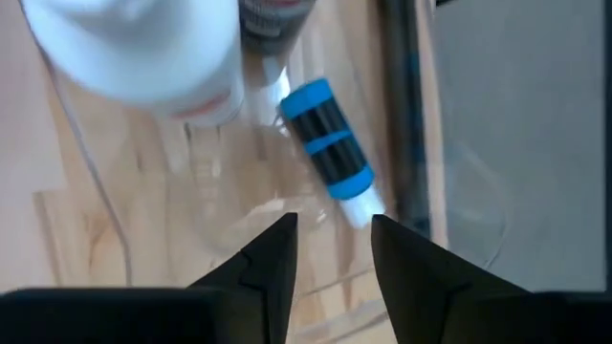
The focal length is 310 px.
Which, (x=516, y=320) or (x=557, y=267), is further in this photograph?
(x=557, y=267)

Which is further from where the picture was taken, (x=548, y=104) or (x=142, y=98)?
(x=548, y=104)

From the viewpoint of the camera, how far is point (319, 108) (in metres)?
0.196

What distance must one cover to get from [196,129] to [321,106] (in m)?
0.088

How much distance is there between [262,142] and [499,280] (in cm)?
18.0

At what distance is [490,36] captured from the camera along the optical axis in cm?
118.4

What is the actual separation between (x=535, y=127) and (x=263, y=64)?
55.94 inches

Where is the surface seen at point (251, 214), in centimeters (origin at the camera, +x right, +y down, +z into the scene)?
(-3.9, 3.0, 22.6)

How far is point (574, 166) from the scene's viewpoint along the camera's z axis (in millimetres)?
1304

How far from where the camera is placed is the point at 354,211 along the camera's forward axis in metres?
0.211

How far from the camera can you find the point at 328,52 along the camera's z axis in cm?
22.5

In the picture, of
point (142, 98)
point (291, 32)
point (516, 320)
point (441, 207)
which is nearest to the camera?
point (516, 320)

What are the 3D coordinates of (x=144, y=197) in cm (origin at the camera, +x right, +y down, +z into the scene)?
(-11.0, 1.7, 21.1)

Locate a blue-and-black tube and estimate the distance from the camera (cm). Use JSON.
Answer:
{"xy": [325, 143], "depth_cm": 19.8}

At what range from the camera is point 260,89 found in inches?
8.63

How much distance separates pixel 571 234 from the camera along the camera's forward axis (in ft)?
4.364

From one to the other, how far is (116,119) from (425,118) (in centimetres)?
21.7

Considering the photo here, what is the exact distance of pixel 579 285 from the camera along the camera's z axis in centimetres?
135.5
